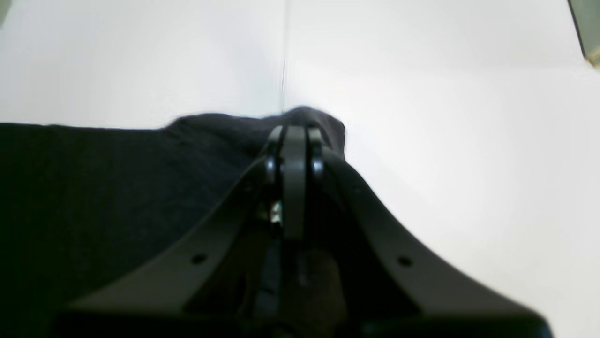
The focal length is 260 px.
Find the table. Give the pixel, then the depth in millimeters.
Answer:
(445, 117), 234 millimeters

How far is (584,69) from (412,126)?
166mm

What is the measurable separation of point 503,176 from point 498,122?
0.05 meters

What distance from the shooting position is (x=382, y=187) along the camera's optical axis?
0.23 metres

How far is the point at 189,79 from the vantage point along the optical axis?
0.874ft

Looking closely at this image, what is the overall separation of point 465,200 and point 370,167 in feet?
0.28

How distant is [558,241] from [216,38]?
1.203ft

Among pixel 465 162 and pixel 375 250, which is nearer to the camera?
pixel 375 250

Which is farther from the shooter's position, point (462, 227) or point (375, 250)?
point (462, 227)

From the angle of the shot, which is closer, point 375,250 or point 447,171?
point 375,250

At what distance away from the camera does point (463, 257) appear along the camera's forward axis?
0.700 ft

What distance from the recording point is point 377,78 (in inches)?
9.70

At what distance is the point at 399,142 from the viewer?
0.768 feet

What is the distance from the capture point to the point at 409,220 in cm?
22.2

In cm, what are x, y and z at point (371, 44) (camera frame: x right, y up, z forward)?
(7.0, 12.3, 25.3)

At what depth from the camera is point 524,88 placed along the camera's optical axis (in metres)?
0.23

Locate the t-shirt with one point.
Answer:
(94, 187)

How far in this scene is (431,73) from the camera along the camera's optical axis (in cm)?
24.3

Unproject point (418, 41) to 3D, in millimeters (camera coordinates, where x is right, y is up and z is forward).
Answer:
(115, 124, 249)
